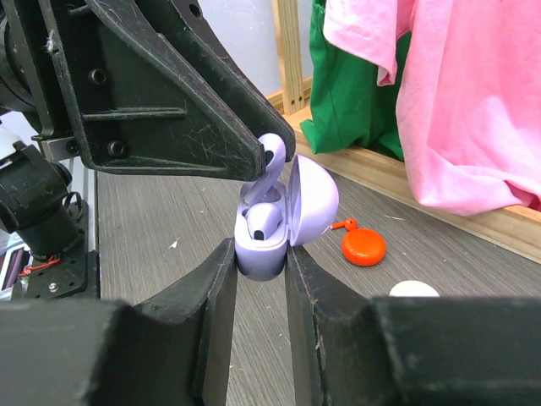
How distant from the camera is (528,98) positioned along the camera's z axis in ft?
1.22

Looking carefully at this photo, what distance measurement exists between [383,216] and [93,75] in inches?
14.90

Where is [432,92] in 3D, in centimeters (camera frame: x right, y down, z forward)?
(14.7, -10.1, 29.0)

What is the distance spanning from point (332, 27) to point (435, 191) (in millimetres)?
201

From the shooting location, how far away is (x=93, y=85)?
0.13m

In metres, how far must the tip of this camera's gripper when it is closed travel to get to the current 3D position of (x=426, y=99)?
0.23

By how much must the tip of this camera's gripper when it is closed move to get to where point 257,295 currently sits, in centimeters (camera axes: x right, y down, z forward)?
(-0.7, 8.0, 21.6)

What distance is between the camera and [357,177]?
1.601 ft

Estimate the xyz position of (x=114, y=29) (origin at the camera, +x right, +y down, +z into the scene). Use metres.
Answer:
(-0.053, -0.062, 0.115)

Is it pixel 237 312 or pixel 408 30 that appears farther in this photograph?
pixel 237 312

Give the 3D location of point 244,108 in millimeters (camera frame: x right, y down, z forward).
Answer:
(-9, -40, 136)

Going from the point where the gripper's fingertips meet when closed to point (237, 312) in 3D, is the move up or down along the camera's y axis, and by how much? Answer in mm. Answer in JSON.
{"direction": "down", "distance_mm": 95}

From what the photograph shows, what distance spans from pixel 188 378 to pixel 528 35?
44.5 cm

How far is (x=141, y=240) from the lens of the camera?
461 millimetres

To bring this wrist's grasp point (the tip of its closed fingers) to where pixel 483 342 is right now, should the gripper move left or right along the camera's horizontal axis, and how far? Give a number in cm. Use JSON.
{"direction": "right", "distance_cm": 2.3}

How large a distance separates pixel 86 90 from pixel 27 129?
2.084ft

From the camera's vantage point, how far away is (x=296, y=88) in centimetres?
66.4

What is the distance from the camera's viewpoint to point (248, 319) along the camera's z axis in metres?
0.34

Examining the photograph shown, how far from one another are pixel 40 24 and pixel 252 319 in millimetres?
294

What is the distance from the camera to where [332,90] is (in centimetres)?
41.4

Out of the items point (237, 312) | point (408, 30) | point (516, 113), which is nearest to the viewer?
point (408, 30)

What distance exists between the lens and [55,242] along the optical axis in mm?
430

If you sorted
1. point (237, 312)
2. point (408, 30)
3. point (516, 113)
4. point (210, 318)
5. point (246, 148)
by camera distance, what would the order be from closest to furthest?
1. point (210, 318)
2. point (246, 148)
3. point (408, 30)
4. point (237, 312)
5. point (516, 113)

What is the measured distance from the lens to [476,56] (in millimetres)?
353

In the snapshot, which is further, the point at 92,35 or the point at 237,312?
the point at 237,312

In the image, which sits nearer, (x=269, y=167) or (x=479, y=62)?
(x=269, y=167)

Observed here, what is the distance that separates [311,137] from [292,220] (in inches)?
15.03
